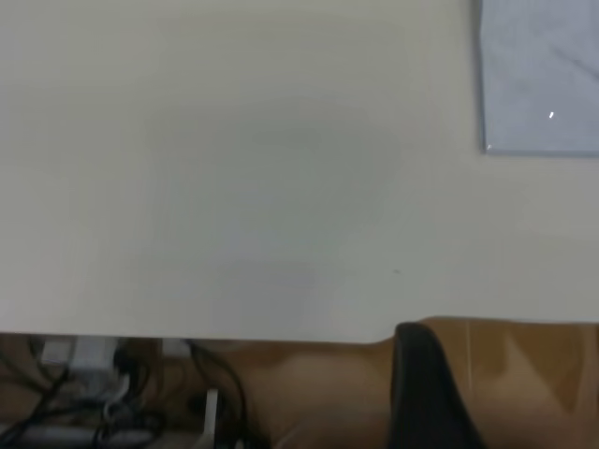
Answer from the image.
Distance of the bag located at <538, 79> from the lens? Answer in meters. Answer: 0.52 meters
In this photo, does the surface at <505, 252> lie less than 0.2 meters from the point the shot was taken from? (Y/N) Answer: N
